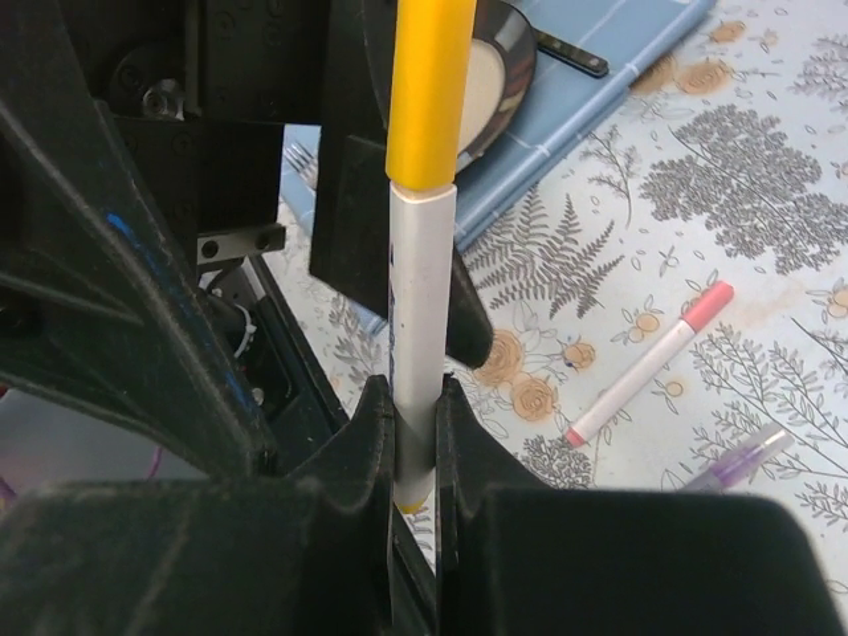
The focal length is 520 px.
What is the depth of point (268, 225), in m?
0.181
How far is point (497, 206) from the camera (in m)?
0.390
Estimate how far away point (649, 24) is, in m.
0.387
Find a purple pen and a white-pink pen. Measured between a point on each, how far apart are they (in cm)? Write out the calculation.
Purple pen: pixel (770, 440), depth: about 24.8 cm
White-pink pen: pixel (717, 297), depth: about 28.5 cm
Offset in the image plane: about 7.1 cm
Depth offset = 28.5 - 24.8 = 3.7 cm
Total distance = sqrt(offset in the image plane^2 + depth offset^2) = sqrt(7.1^2 + 3.7^2) = 8.0 cm
